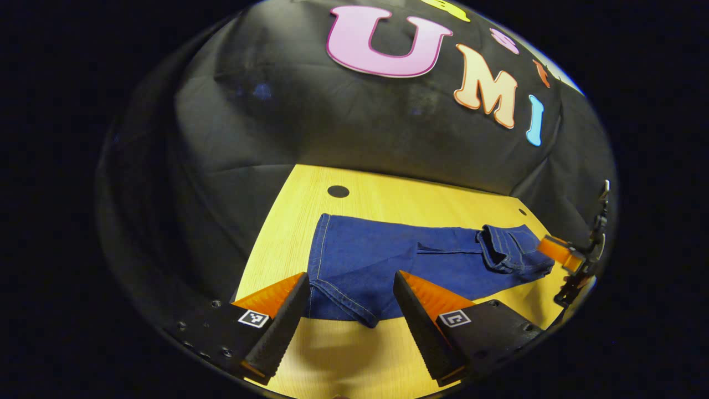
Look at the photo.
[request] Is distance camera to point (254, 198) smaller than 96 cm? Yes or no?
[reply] yes
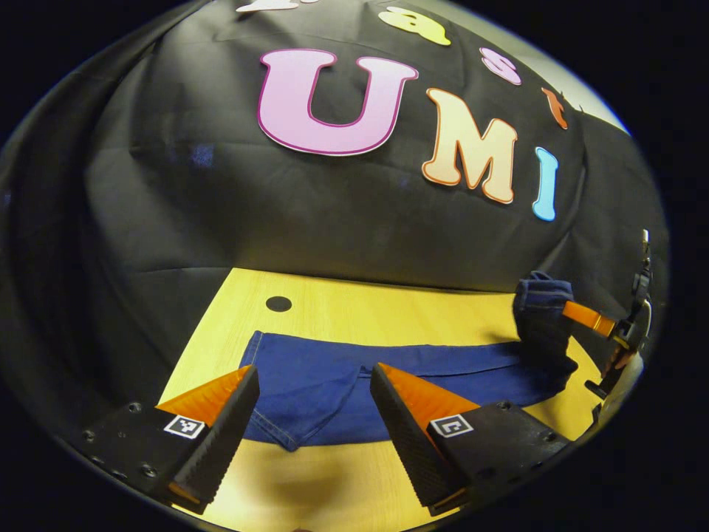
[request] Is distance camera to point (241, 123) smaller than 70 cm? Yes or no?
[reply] yes
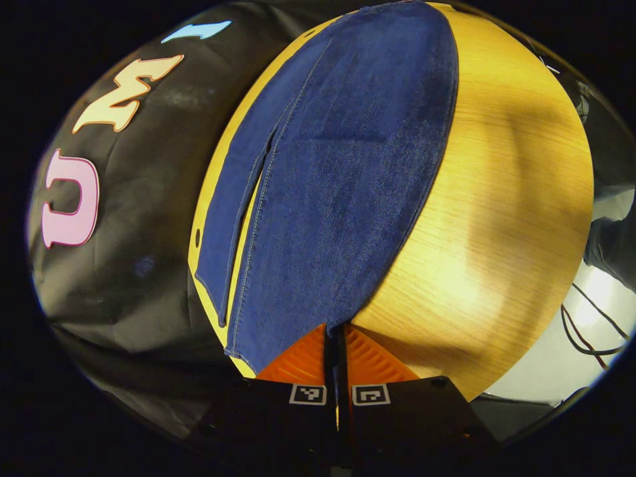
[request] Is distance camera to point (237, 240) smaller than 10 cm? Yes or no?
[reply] no
